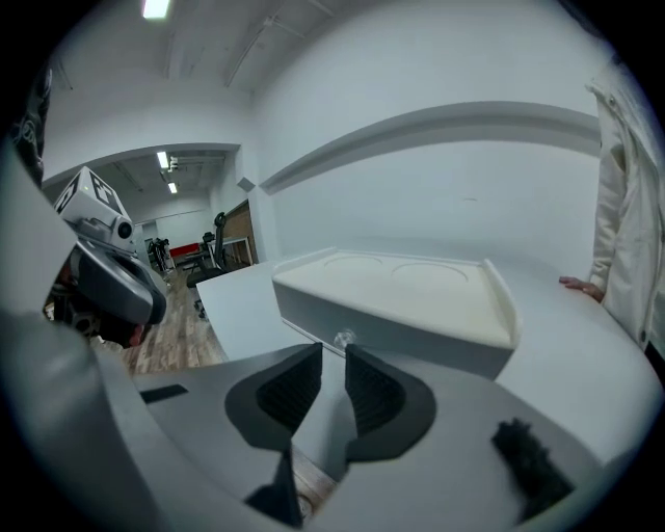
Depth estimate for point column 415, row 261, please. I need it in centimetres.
19.9 cm

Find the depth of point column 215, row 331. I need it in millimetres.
190 mm

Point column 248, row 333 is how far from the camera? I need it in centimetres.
19.2 cm

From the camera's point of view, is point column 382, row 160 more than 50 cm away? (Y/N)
Y

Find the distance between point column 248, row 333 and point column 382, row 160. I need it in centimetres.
112.4 cm

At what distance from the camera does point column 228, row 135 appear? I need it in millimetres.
1426 mm

